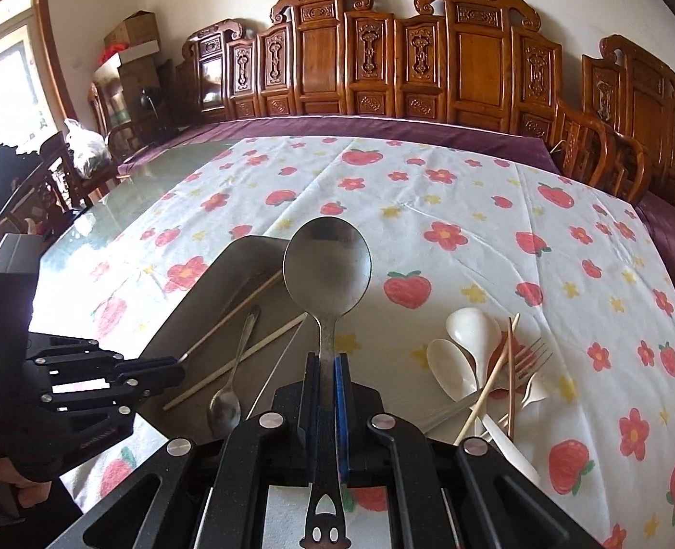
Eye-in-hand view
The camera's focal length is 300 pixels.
Of the surface at <286, 52> and the large metal spoon at <326, 264>, the camera is farther from the surface at <286, 52>.
The distance between the lens and the surface at <255, 240> is 303mm.
Out of the surface at <201, 496> and the surface at <289, 134>, the one further from the camera is the surface at <289, 134>.
The nearer to the camera, of the surface at <198, 289> and the surface at <357, 528>, is the surface at <357, 528>.
